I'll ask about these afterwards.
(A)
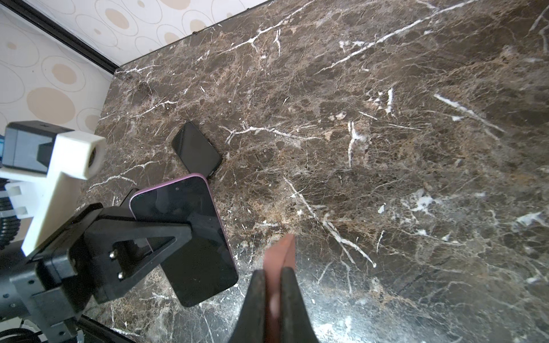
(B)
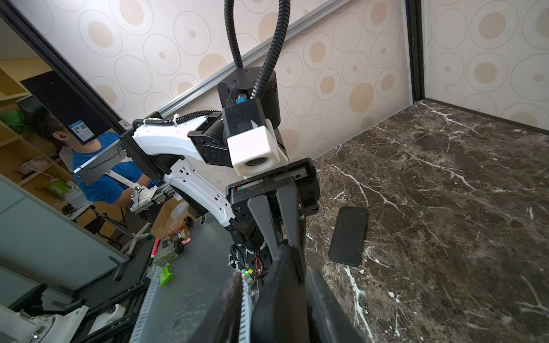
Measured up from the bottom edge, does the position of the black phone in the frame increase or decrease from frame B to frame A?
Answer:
Increase
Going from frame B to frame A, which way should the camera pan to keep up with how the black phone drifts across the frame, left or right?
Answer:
Left
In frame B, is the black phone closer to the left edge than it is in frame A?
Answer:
No
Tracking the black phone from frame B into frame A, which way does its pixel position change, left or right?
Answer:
Left
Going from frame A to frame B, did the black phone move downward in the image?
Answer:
Yes
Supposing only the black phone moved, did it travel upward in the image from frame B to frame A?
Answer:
Yes
